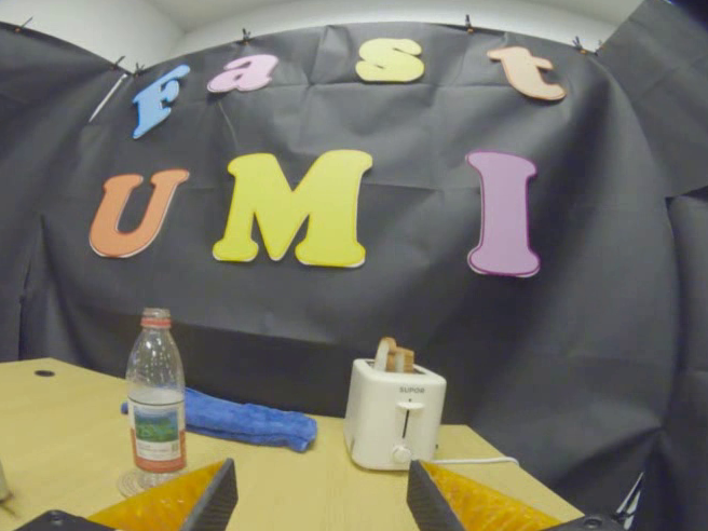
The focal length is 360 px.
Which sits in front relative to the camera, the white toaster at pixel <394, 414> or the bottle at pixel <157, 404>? The bottle.
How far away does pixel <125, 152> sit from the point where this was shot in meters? 0.938 m.
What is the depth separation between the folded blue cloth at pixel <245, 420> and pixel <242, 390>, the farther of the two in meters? 0.157 m.
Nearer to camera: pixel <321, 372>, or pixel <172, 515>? Pixel <172, 515>.
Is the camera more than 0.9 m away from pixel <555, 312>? Nope.
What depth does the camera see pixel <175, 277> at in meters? 0.760 m.
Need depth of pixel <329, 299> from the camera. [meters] 0.697 m.
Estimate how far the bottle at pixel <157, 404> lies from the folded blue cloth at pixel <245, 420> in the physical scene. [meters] 0.307 m.
